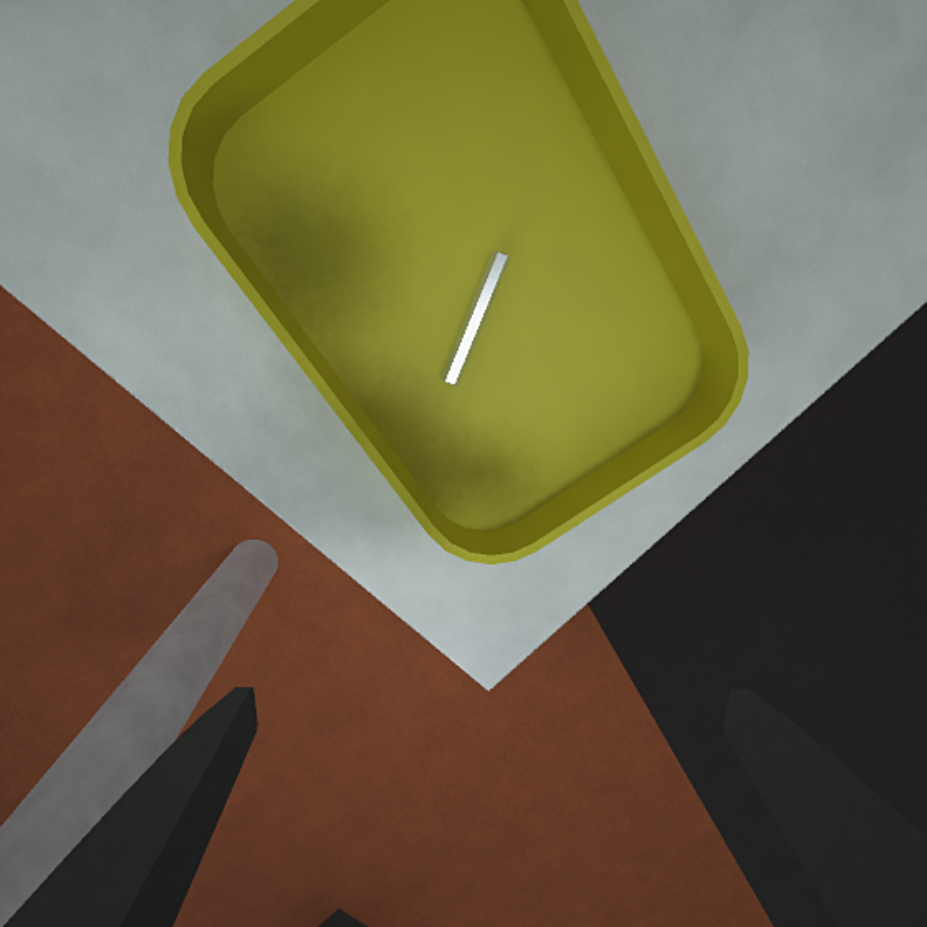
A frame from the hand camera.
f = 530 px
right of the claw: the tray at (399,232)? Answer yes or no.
no
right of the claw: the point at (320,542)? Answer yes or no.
no
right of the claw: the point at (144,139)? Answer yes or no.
no
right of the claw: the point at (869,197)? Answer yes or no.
yes
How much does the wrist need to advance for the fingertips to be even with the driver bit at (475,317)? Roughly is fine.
16 centimetres
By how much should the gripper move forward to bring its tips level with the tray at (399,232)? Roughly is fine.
17 centimetres
